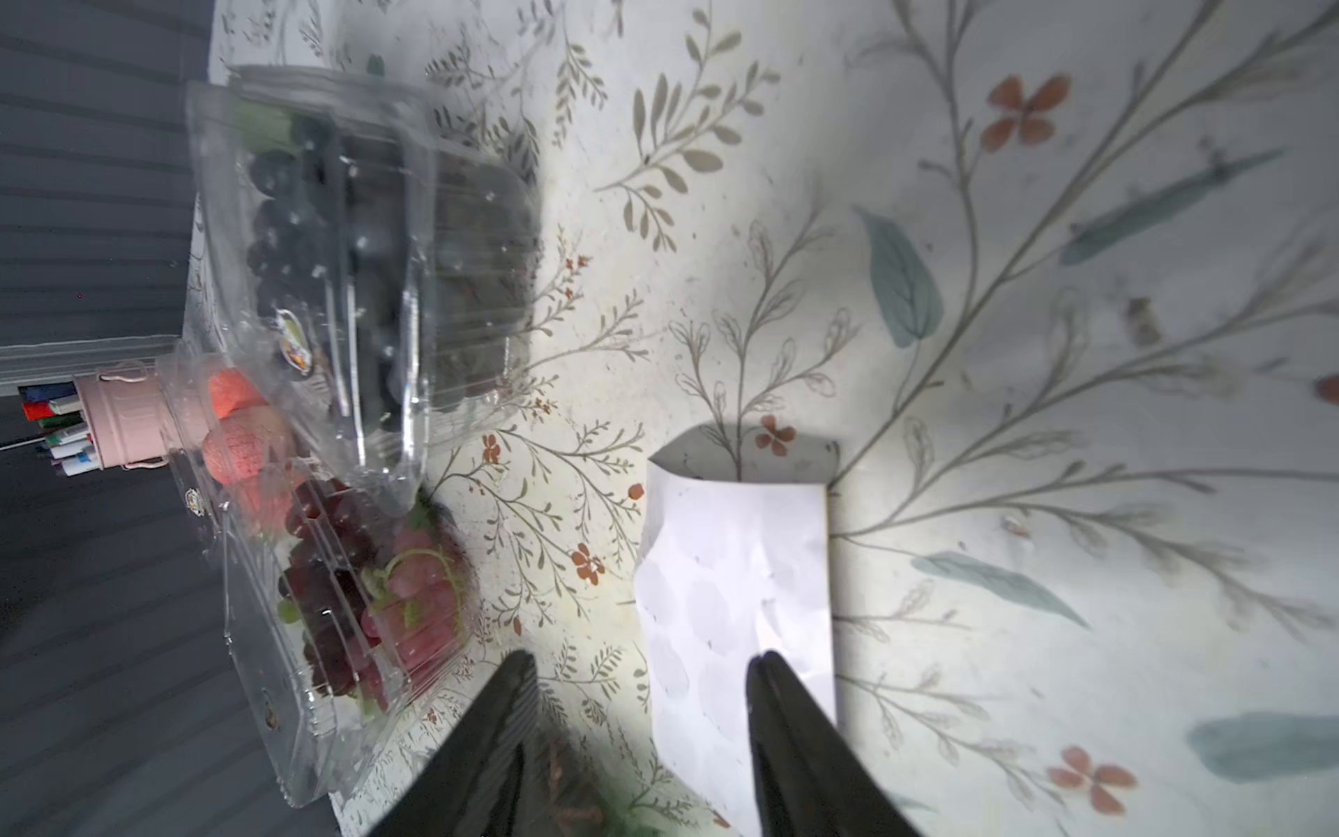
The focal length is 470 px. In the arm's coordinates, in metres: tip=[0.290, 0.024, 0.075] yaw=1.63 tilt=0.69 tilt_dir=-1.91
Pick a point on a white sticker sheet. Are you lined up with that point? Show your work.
White sticker sheet: pixel (731, 579)
Where the gripper would land if lowered vertically: (768, 560)
Gap right in the picture ≈ -0.012 m
Gap up in the picture ≈ -0.010 m
Picture right, in the arm's axes = (cos(yaw), sin(yaw)) = (cos(1.63), sin(1.63)) = (-0.059, 0.998)
Picture up, in the arm's axes = (-sin(yaw), cos(yaw)) = (-0.998, -0.059)
Move = gap right · picture right + gap up · picture up = -0.012 · (-0.059, 0.998) + (-0.010) · (-0.998, -0.059) = (0.011, -0.011) m
Goal = tip + move = (0.290, 0.024) + (0.011, -0.011) = (0.301, 0.013) m
Length of the move = √(0.011² + (-0.011)²) = 0.016 m
Lined up (within 0.02 m)? 0.016 < 0.02, so yes
